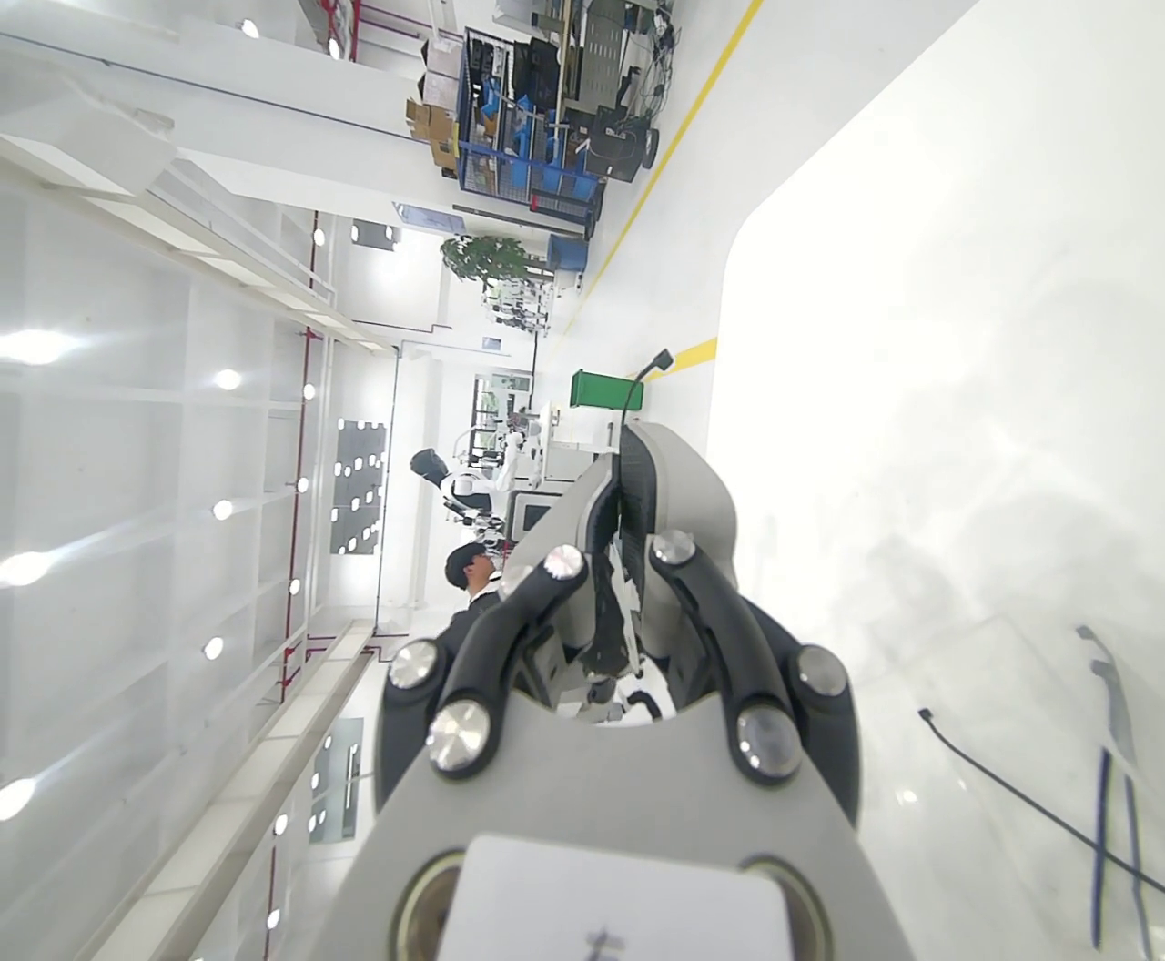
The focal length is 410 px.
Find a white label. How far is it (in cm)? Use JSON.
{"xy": [528, 899], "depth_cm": 4.3}
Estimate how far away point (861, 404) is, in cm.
25.2
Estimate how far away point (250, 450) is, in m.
5.520
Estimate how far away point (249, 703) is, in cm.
557.9
